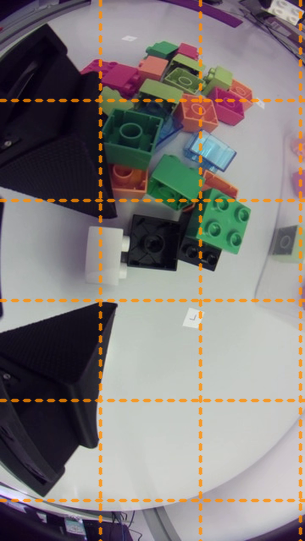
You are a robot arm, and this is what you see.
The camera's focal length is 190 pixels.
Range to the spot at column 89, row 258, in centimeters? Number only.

9.9

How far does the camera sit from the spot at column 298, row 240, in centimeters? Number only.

13.4

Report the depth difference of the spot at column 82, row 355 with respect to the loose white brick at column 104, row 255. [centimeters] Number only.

-4.2

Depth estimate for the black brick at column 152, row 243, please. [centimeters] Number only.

12.1

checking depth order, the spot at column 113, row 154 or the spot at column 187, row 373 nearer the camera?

spot at column 113, row 154

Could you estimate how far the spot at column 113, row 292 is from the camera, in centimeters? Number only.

13.4

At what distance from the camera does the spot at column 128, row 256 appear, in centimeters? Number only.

11.3

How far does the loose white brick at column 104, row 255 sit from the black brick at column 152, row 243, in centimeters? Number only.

3.3

